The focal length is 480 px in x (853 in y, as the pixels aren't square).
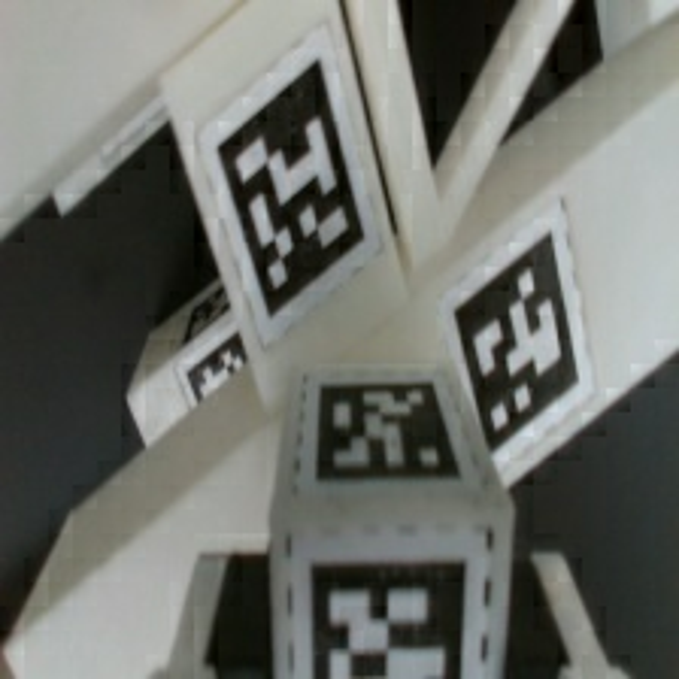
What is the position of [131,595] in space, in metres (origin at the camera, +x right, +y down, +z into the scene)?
(-0.048, 0.033, 0.109)

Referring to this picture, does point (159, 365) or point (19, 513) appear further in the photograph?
point (19, 513)

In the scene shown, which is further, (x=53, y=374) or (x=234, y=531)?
(x=53, y=374)

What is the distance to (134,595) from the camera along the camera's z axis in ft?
0.36

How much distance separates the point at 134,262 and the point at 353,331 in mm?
113

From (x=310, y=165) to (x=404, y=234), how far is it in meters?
0.02

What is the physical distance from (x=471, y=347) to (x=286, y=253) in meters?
0.04

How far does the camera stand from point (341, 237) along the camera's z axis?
0.10 meters

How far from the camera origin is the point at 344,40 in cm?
9.5

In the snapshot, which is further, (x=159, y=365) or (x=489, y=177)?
(x=159, y=365)

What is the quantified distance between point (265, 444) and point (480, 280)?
52mm

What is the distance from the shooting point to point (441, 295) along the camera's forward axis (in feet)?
0.35

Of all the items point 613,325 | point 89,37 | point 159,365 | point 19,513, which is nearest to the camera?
point 89,37

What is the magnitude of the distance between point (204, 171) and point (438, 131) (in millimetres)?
107

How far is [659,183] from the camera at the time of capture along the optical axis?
0.338ft

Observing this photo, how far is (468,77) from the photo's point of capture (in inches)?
7.01

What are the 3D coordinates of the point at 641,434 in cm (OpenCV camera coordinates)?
(12.6, 2.4, 20.5)

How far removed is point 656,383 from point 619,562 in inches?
1.92

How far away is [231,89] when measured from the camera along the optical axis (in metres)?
0.10

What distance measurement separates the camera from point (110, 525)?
0.12 metres

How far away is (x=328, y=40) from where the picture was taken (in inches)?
3.73

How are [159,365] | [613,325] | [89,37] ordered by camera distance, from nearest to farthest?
1. [89,37]
2. [613,325]
3. [159,365]

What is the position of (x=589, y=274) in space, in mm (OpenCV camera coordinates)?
(56, -8, 110)
